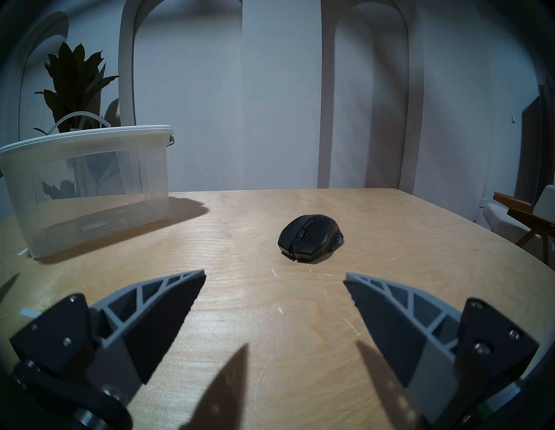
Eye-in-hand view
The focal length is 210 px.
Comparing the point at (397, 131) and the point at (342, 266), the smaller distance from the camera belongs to the point at (342, 266).
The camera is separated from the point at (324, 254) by 0.9 feet.
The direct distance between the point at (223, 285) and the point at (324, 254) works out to 0.4 feet.
